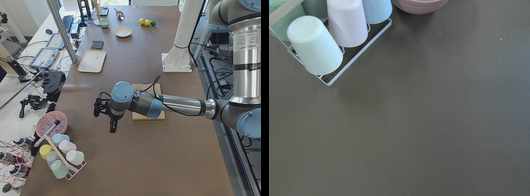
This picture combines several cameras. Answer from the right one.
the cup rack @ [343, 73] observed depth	18.0 inches
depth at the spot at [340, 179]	15.9 inches
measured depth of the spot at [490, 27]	20.1 inches
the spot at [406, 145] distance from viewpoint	16.9 inches
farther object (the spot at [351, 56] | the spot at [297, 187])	the spot at [351, 56]
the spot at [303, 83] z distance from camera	17.5 inches
